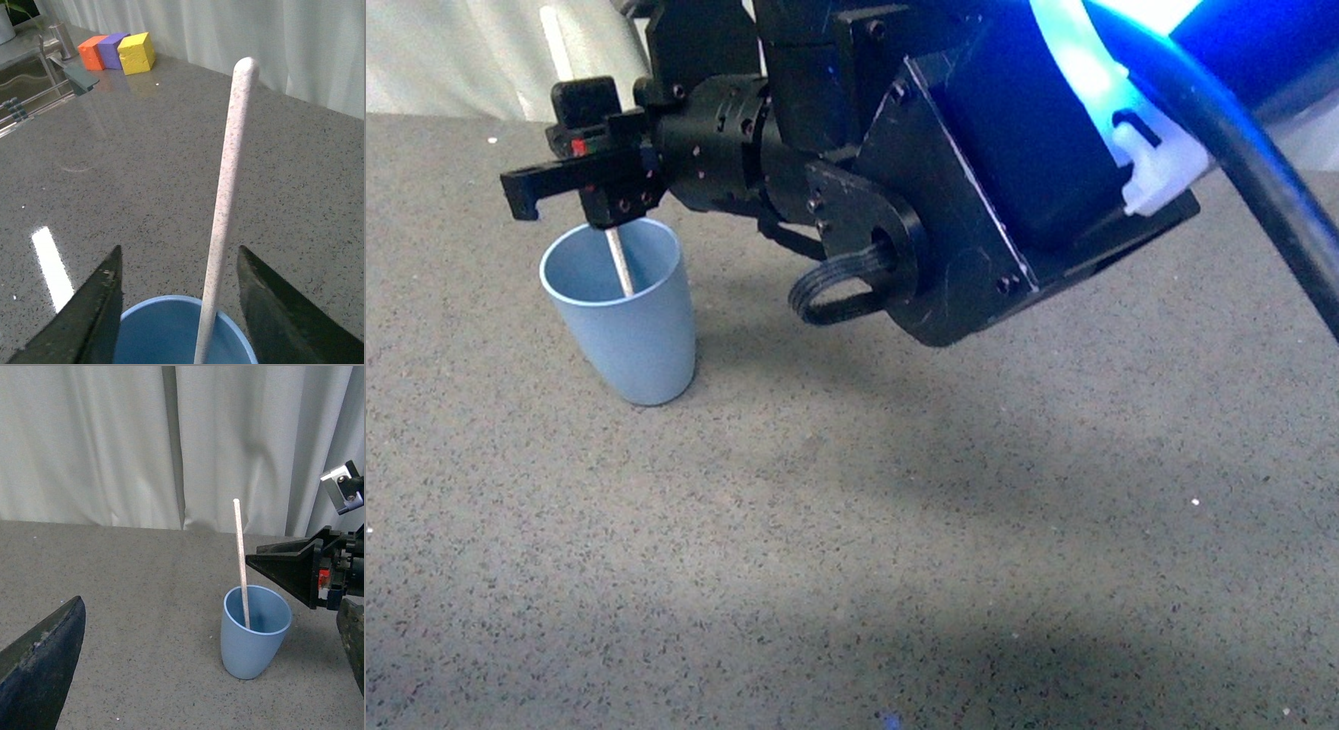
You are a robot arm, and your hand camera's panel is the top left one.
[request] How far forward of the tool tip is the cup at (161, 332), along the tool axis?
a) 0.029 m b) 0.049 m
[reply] a
